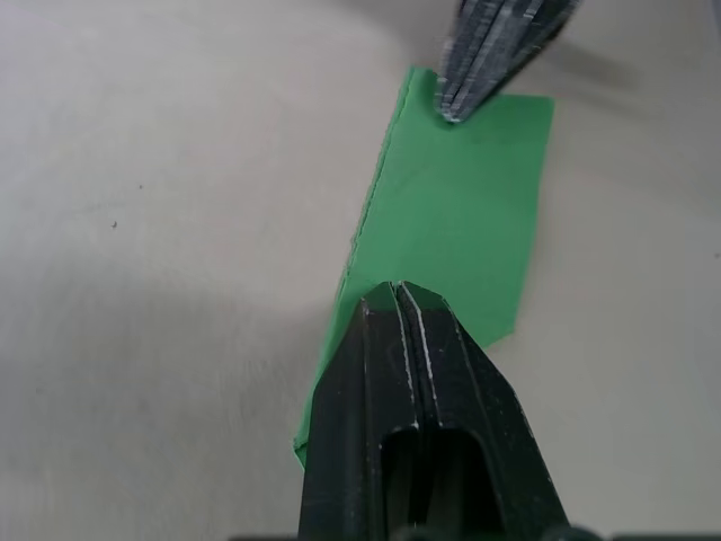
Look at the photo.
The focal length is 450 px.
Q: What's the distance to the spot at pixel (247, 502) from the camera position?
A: Approximately 3.5 in.
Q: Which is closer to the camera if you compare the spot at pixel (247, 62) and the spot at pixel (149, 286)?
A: The spot at pixel (149, 286).
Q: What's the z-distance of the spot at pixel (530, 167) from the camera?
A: Approximately 5.1 in.
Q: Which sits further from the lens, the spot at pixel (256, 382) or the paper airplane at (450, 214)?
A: The paper airplane at (450, 214).
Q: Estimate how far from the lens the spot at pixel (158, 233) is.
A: Approximately 4.3 in.
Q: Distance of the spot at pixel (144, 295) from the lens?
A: Approximately 4.1 in.
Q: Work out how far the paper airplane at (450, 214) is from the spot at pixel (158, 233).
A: Approximately 3.0 in.
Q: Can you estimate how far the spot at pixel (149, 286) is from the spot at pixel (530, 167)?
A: Approximately 4.3 in.
